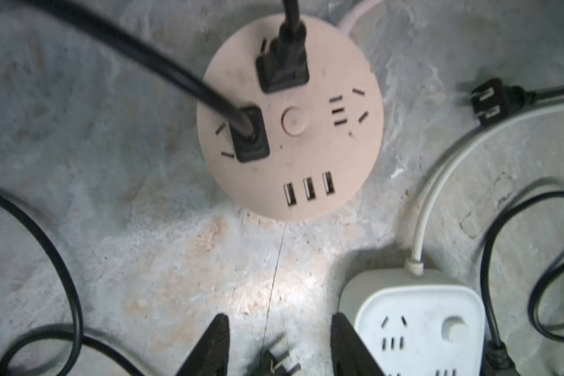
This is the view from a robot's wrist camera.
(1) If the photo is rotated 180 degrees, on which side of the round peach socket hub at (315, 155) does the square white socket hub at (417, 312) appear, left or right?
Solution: left
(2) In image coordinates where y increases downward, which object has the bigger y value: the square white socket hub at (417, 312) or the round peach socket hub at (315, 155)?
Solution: the square white socket hub
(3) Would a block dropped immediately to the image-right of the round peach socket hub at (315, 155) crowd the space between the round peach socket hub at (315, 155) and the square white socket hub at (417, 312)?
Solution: yes
